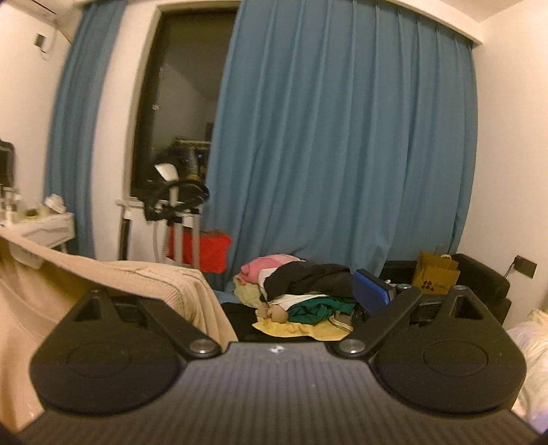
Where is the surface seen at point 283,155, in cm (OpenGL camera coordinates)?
(2.6, 33.7, -141.5)

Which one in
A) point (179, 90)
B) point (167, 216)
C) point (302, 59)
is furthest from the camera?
point (179, 90)

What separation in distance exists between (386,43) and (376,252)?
134.8 centimetres

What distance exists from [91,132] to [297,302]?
1748mm

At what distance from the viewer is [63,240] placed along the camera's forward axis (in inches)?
49.56

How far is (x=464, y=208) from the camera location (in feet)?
4.836

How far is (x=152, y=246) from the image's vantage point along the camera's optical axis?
1.582 m

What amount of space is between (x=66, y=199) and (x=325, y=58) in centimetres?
204.9

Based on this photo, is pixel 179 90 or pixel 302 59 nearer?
pixel 302 59

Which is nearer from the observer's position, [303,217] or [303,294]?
[303,294]

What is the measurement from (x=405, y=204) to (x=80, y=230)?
229.8 cm

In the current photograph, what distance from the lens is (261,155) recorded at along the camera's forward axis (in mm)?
1420

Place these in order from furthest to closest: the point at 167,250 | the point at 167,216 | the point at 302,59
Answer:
the point at 302,59
the point at 167,250
the point at 167,216

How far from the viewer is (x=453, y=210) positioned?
1.488 meters

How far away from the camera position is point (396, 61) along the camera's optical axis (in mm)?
1281

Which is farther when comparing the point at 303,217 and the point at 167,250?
the point at 303,217

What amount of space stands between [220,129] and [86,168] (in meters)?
1.082

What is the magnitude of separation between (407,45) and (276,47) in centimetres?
88.2

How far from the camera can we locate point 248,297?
1218 mm

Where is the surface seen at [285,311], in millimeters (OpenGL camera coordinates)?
(30, -431, -1078)

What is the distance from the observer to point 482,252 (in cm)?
128.6

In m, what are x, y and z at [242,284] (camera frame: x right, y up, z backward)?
(-0.188, -0.363, -1.285)

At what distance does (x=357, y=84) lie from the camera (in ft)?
4.348
